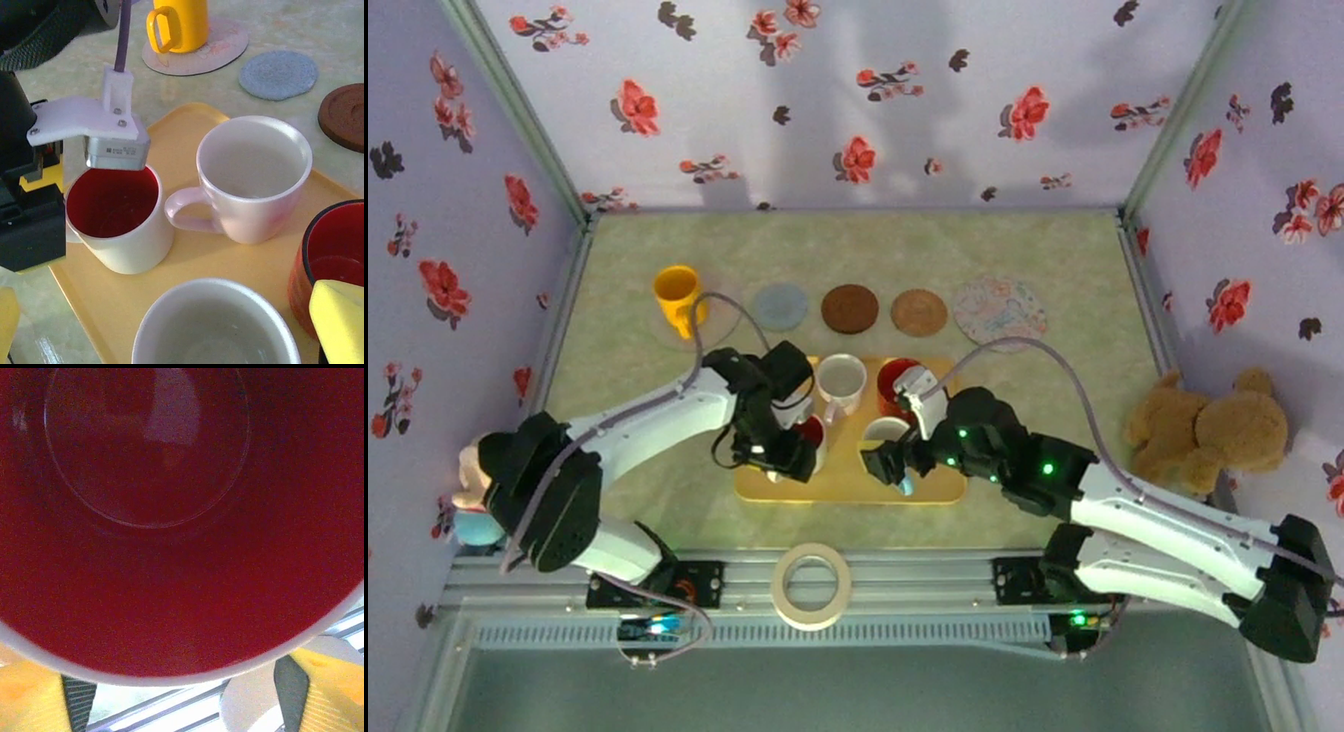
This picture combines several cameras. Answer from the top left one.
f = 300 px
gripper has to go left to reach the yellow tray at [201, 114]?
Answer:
No
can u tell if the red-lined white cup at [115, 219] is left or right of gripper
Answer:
left
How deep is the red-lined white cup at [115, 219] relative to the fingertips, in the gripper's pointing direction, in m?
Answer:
0.202
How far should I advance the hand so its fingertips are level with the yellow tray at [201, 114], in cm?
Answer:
32.9
